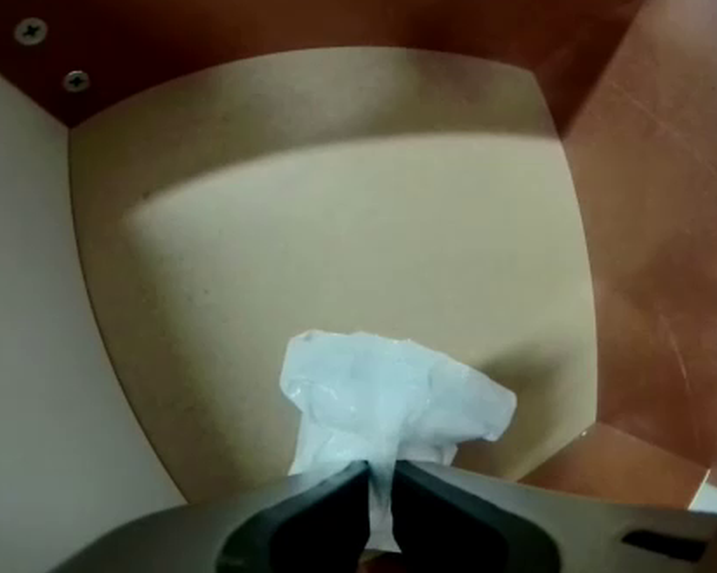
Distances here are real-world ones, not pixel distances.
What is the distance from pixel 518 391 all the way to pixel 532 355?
0.02 m

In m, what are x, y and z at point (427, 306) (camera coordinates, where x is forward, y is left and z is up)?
(0.120, -0.032, -0.009)

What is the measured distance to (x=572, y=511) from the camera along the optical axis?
3.7cm

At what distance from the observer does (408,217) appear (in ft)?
0.39

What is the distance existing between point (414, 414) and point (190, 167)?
14.0 centimetres

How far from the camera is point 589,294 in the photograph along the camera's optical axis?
140 mm

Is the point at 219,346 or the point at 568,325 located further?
the point at 568,325

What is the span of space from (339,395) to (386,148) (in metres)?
0.11

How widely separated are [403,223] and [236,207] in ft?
0.23

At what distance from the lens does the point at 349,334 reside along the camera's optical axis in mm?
112

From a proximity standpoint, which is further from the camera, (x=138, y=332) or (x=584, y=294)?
(x=584, y=294)

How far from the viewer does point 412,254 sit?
0.12 meters

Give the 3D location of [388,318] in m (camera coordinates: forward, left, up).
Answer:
(0.116, -0.013, -0.014)

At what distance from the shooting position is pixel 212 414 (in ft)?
0.33

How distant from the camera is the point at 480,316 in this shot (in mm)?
124

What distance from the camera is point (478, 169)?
0.419ft

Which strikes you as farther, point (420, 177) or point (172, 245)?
point (420, 177)

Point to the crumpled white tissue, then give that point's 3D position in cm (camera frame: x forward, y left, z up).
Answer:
(388, 398), at (9.9, -1.2, -4.5)
